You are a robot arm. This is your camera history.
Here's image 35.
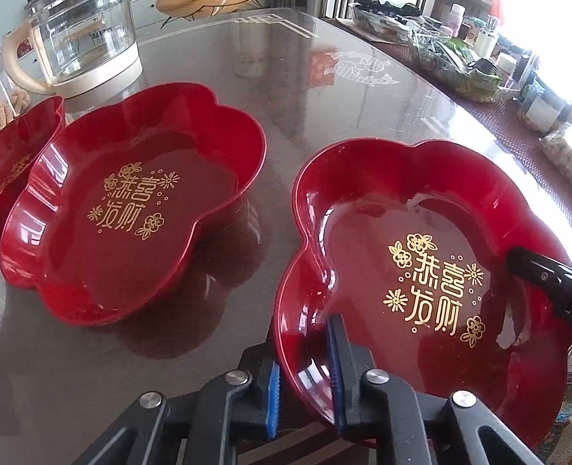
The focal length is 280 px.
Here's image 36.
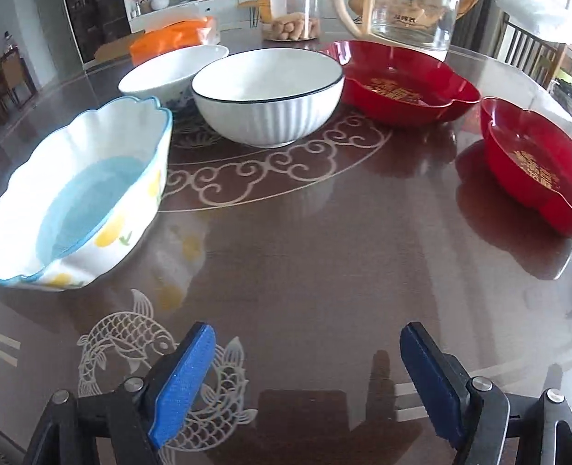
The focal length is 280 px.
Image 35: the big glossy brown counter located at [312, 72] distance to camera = 27 centimetres
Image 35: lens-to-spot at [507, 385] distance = 10 centimetres
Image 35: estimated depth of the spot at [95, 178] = 18 centimetres
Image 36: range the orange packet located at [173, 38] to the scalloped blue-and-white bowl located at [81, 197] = 34 centimetres
